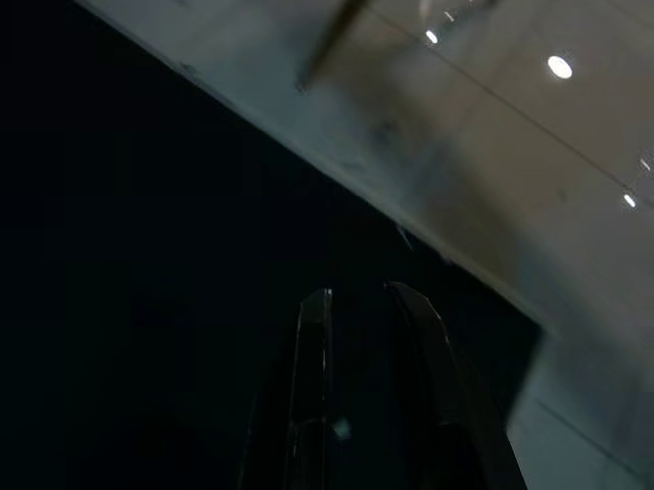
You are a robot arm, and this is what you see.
Measured from the camera, the pale tiles located at (530, 152) is 95.5 cm away.
In the real scene, the pale tiles located at (530, 152) and the spot at (572, 222) are separated by 18.2 cm, point to point.
The spot at (197, 104) is at a depth of 84.3 cm.
distance from the spot at (197, 104) to the spot at (552, 77) is roughly 87.1 cm
